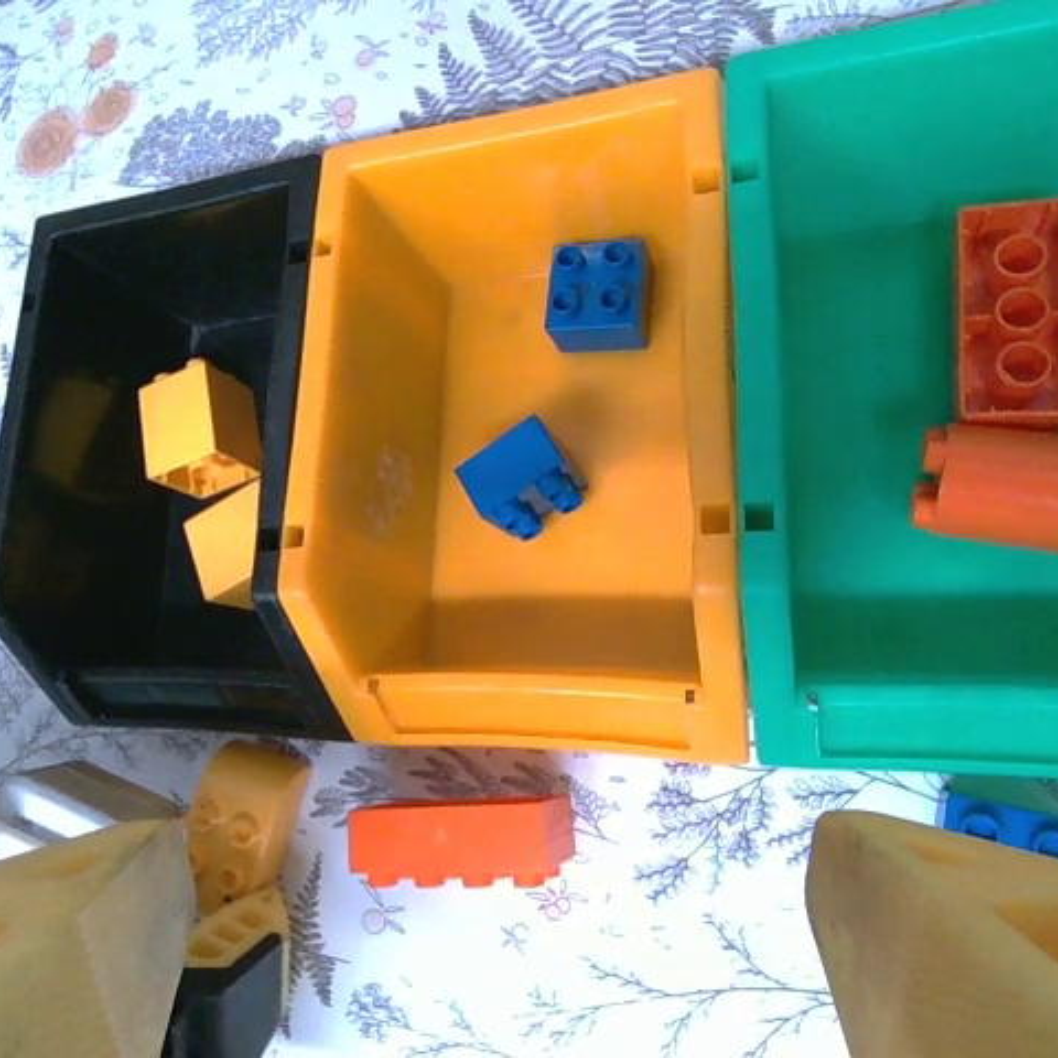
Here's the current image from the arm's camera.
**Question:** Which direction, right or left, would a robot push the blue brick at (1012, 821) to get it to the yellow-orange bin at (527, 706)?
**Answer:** left

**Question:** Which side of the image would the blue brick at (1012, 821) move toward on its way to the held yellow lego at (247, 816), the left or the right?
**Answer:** left

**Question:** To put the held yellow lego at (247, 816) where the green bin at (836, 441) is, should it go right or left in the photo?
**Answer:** right

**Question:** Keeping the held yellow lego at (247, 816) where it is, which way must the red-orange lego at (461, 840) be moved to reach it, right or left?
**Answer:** left

